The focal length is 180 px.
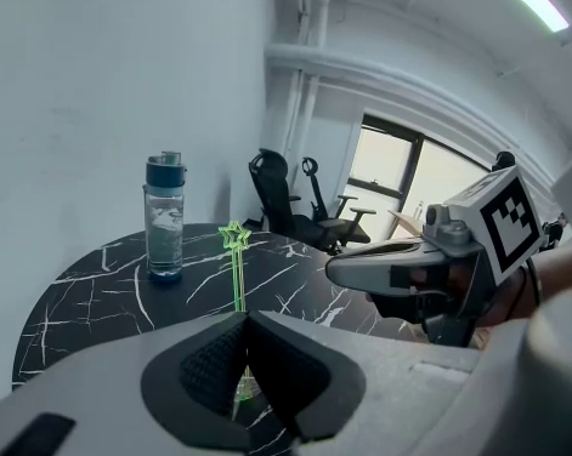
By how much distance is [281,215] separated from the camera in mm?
1256

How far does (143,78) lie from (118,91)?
118mm

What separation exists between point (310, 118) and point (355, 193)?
116.0cm

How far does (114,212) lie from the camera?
437 mm

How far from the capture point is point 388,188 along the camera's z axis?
245.1 centimetres

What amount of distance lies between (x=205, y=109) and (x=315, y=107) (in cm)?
156.7

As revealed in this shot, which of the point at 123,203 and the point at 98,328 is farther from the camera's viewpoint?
the point at 123,203

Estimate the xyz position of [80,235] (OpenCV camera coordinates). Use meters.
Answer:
(-0.562, 0.029, 0.319)

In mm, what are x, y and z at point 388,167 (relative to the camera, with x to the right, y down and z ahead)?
(1416, -797, 2385)

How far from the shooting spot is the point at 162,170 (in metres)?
0.237

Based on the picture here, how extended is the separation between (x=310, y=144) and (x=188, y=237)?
6.433ft

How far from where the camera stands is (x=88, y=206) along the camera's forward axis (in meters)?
0.330

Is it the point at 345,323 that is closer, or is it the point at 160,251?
the point at 160,251

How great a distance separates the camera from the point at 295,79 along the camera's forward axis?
1672mm

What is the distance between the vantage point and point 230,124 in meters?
1.135

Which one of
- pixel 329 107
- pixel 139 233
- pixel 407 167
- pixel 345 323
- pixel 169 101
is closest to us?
pixel 345 323

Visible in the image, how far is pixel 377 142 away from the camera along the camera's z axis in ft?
7.443
